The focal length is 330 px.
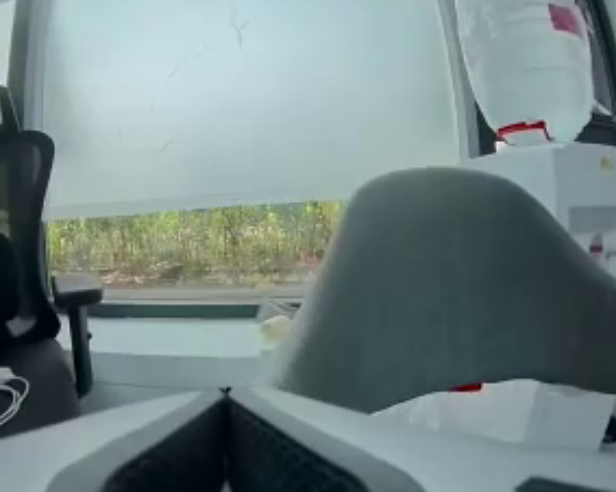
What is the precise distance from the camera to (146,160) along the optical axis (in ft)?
3.366

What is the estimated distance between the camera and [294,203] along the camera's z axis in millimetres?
1130

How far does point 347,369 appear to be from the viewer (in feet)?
1.114

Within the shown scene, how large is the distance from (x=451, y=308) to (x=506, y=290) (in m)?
0.074

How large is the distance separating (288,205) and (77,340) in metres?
0.791

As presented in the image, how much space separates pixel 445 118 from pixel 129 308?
134.1 centimetres

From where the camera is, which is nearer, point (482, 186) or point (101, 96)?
point (482, 186)

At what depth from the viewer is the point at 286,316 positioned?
997mm

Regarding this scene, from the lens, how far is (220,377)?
81.3 centimetres

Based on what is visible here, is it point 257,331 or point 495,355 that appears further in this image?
point 257,331

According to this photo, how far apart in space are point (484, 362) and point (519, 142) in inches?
17.71

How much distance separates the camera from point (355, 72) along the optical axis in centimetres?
110.2

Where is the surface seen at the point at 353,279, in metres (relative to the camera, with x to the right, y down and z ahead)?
(0.048, 0.035, 0.353)

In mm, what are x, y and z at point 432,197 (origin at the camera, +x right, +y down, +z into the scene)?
(151, -57, 400)

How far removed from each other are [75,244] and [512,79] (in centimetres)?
141.2

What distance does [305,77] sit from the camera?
1077mm

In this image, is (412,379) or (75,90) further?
(75,90)

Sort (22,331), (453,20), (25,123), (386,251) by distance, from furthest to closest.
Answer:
1. (453,20)
2. (25,123)
3. (22,331)
4. (386,251)

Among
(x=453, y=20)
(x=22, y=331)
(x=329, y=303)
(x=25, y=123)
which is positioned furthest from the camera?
(x=453, y=20)

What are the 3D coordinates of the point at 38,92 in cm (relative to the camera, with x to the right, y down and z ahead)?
(-100.9, -60.2, 89.8)

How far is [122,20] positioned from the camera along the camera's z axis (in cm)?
93.9

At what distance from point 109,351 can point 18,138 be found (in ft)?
2.110

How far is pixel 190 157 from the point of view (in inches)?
41.35
